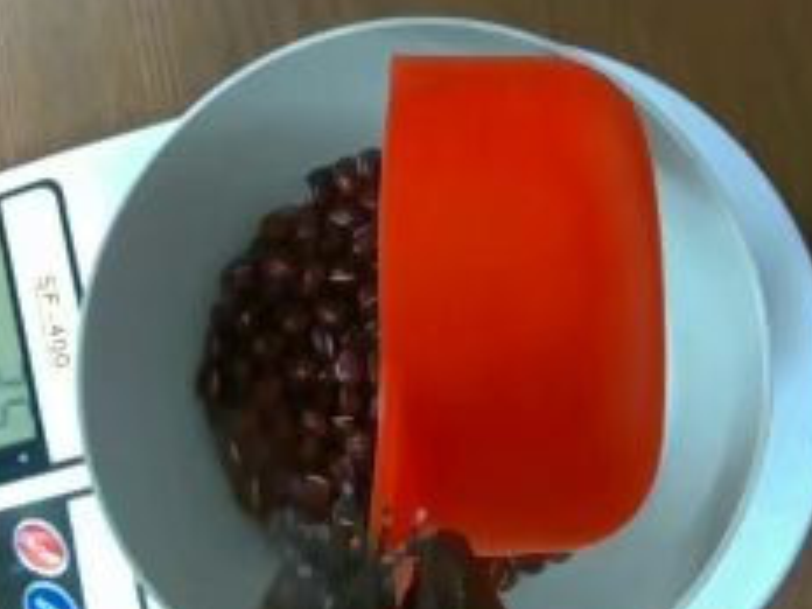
Which direction, right or left, would a robot push the bright orange-red plastic scoop at (523, 288) to get it to the white bowl at (288, 117)?
a: right
b: left
b

Looking at this image, is the bright orange-red plastic scoop at (523, 288) narrow enough for a gripper whose fingers open to 2 centimetres?
a: No
b: Yes
a

Okay, so there's the white bowl at (288, 117). Is the bright orange-red plastic scoop at (523, 288) closer to the camera than that, or farther?
a: farther
b: closer
b

Picture-wise, does getting the bright orange-red plastic scoop at (523, 288) to the white bowl at (288, 117) require moving it down or up?
a: down
b: up
b

